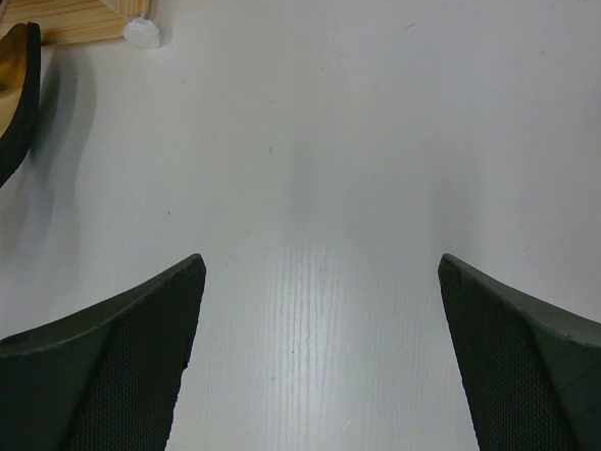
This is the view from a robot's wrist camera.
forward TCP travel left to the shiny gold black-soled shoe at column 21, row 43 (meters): 0.31
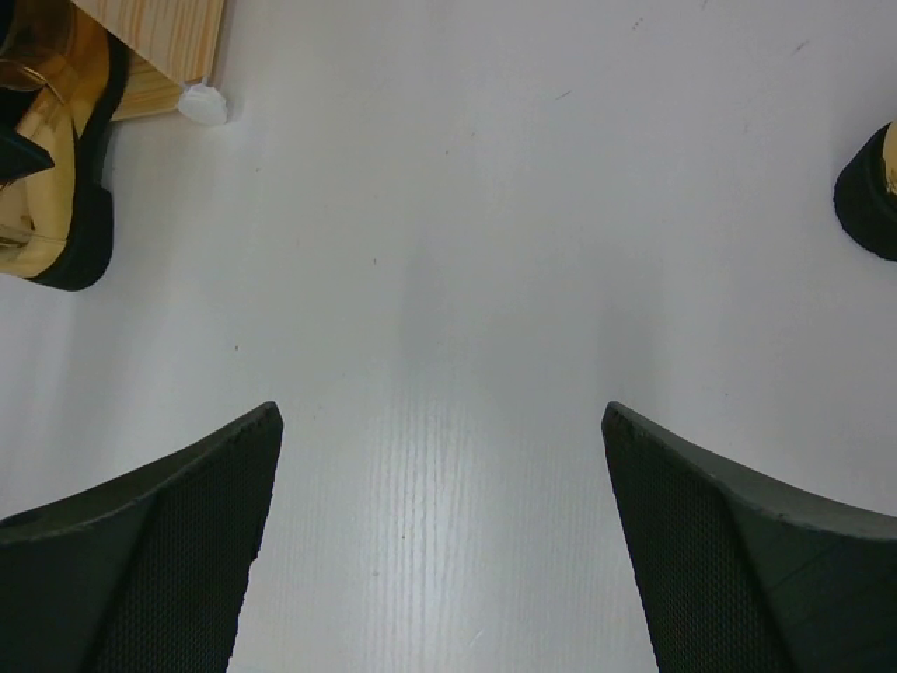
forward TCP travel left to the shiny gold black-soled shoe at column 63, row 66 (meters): 0.34
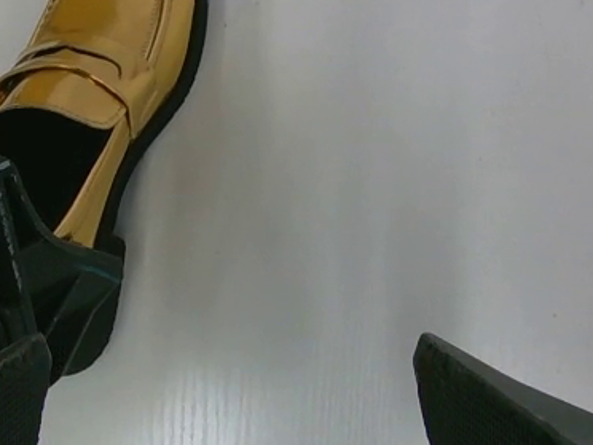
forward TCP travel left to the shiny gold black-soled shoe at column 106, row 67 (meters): 0.18
